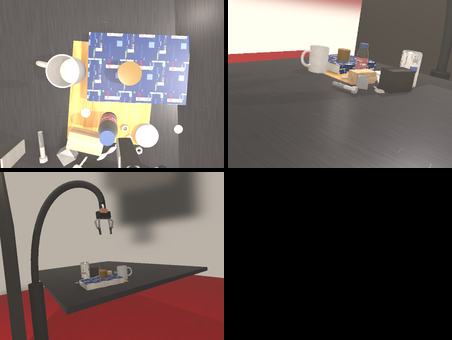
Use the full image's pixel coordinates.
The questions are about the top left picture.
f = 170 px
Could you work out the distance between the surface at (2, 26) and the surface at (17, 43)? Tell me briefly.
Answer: Best guess: 2 inches.
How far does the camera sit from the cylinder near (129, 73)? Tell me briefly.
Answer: 14 inches, roughly.
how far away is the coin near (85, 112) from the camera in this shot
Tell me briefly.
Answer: Approximately 18 inches.
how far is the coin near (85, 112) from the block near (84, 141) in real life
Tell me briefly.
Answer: About 3 inches, straight-line.
